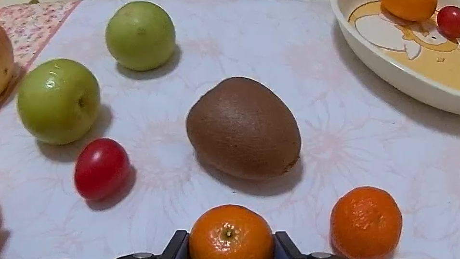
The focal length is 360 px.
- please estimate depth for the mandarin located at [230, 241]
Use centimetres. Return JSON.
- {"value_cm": 12.6}
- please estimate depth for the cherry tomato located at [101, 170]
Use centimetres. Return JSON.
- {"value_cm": 17.8}
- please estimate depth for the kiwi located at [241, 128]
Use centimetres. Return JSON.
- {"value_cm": 17.7}
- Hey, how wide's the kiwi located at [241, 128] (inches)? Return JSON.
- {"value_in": 2.1}
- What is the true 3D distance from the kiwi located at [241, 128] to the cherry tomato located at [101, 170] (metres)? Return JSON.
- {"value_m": 0.074}
